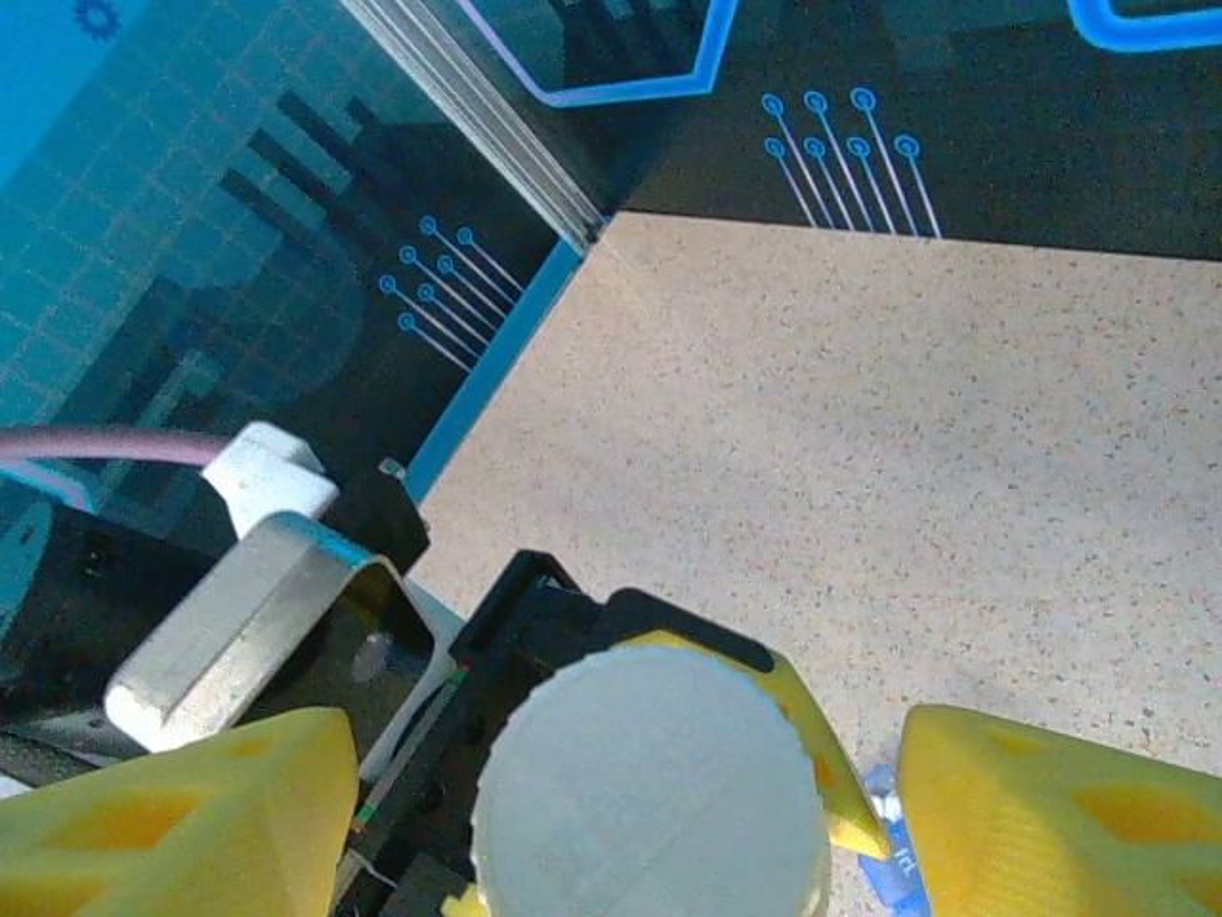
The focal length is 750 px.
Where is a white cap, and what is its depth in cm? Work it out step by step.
Location: (646, 784)
Edges: (480, 782), (814, 782)
Size in pixels = 814 - 480 = 334 px
Physical size: about 3.8 cm
Distance from the camera = focal length * physical size / size in pixels = 750 * 3.8 / 334 = 8.5 cm
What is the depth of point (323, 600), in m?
0.117
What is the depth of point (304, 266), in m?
0.692
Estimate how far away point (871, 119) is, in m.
0.482
